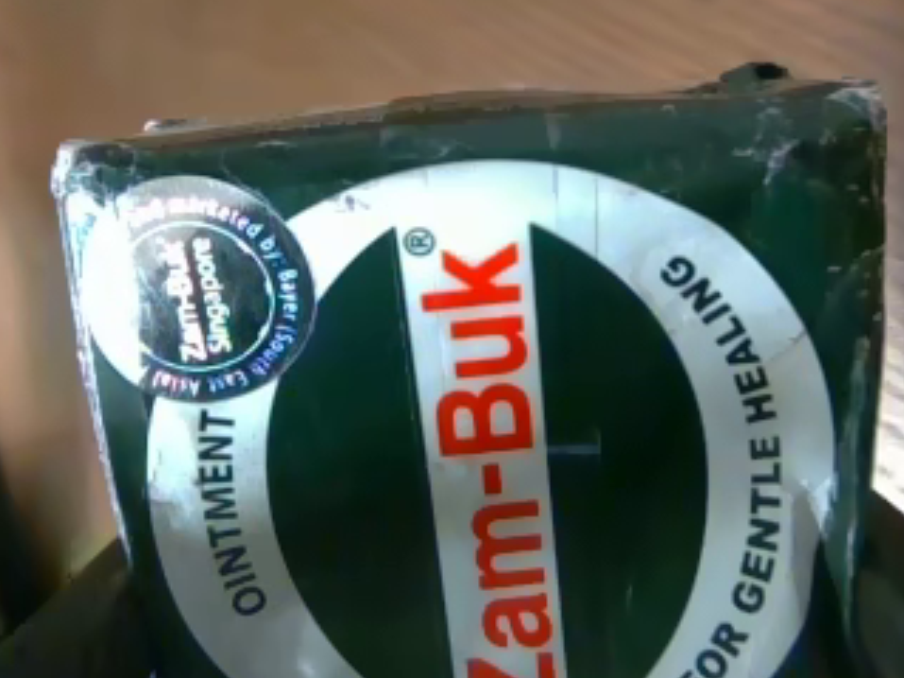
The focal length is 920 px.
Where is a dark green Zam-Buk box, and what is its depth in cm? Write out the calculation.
Position in the image: (483, 321)
Endpoints: (95, 412), (874, 399)
Span in pixels = sqrt((874 - 95)^2 + (412 - 399)^2) = 779 px
Physical span: about 6.1 cm
Depth = focal length * physical span / span in pixels = 920 * 6.1 / 779 = 7.2 cm
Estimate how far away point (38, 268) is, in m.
0.399
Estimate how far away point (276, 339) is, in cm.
7.0
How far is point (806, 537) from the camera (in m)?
0.074
